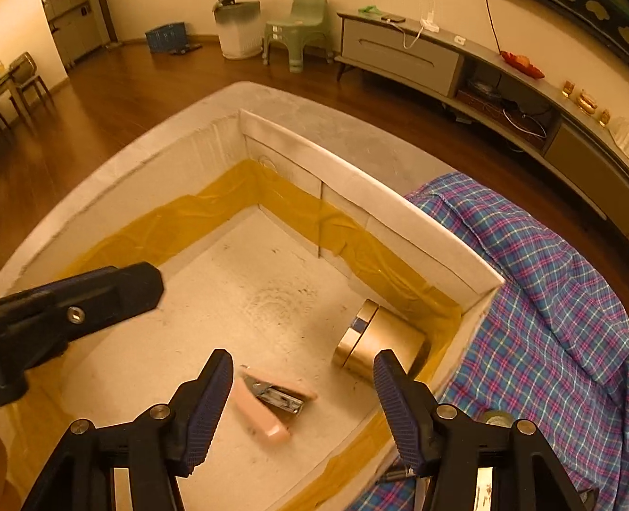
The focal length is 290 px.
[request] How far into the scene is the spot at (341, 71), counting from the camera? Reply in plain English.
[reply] The range from the camera to the spot at (341, 71) is 1.397 m.
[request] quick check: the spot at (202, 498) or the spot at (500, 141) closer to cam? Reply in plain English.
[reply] Between the spot at (202, 498) and the spot at (500, 141), the one that comes first in depth is the spot at (202, 498).
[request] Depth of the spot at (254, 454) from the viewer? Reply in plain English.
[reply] Along the camera's viewing axis, the spot at (254, 454) is 0.179 m out.
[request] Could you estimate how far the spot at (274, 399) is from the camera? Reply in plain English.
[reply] The camera sees the spot at (274, 399) at a depth of 0.186 m.
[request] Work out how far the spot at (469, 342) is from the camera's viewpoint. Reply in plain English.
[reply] The camera sees the spot at (469, 342) at a depth of 0.116 m.
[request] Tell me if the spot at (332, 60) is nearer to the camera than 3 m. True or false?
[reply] true
